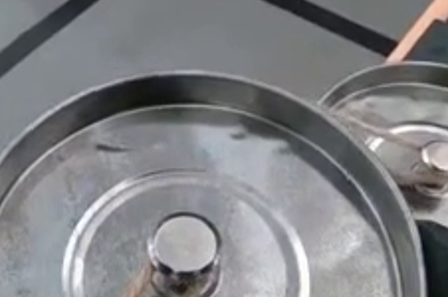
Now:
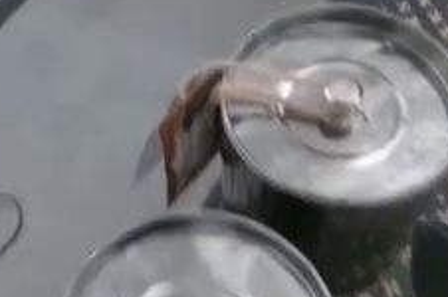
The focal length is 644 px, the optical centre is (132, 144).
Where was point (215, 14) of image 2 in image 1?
[244, 73]
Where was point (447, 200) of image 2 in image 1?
out of view
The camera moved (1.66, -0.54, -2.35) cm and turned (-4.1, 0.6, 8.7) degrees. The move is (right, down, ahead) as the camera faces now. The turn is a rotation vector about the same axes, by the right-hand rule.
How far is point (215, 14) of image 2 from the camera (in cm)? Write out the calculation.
Same point in image 1: (244, 73)
Lens distortion: small
Corrected for the turn = (244, 73) rotated by (4.1, -0.6, -8.7) degrees = (223, 10)
Disparity in x = 223 - 215 = 8 px, too small to triangulate
Depth ~ 165.3 cm
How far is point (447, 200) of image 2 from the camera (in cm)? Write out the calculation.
Same point in image 1: out of view, so can't triangulate
Depth ~ 26.8 cm
